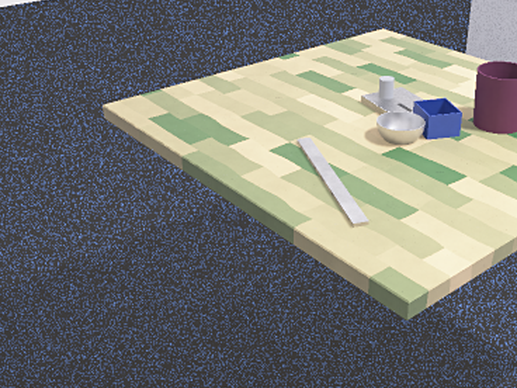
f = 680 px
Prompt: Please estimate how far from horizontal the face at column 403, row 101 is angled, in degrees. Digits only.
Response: 1

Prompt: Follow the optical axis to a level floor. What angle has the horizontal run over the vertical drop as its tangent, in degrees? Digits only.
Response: 60

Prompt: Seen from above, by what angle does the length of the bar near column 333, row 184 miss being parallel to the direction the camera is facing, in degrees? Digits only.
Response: 11

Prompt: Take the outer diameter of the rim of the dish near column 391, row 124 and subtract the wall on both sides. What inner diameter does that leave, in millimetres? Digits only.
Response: 82

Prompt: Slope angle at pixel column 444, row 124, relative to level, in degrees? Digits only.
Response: 90

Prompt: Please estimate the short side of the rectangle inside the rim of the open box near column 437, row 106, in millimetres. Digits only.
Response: 58

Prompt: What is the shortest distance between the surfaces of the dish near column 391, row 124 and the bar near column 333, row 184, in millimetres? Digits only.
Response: 114

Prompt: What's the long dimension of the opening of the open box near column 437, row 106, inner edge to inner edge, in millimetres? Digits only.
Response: 67

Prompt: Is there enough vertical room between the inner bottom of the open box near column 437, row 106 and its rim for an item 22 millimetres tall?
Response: Yes

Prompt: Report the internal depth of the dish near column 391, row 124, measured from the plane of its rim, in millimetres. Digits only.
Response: 29

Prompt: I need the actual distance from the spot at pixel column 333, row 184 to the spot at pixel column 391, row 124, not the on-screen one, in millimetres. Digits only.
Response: 240

